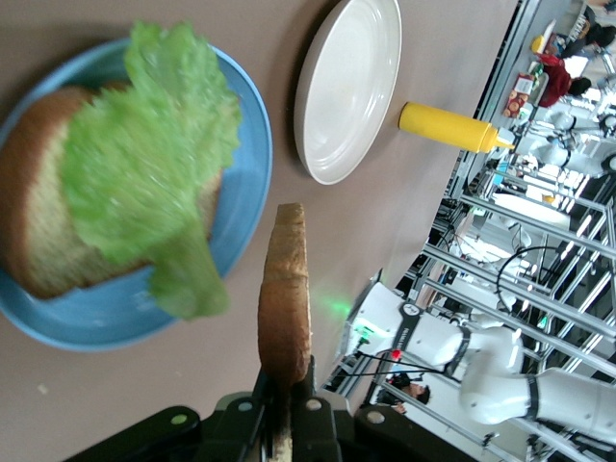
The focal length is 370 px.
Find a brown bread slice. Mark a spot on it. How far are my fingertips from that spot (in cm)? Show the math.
Where the fingertips would meet: at (287, 376), depth ≈ 16.4 cm
Brown bread slice: at (29, 213), depth ≈ 15.5 cm
Ahead = object depth − fingertip depth = 15.5 − 16.4 = -0.9 cm
Right of the fingertips ≈ -10.8 cm
Down from the fingertips ≈ -7.1 cm
Distance = √(ahead² + right² + down²) = √((-0.9)² + (-10.8)² + (-7.1)²) = 13.0 cm
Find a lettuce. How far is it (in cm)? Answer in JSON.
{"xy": [145, 173], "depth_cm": 17.6}
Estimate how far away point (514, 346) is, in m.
0.86
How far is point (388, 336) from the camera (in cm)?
90.0
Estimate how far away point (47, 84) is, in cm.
16.3
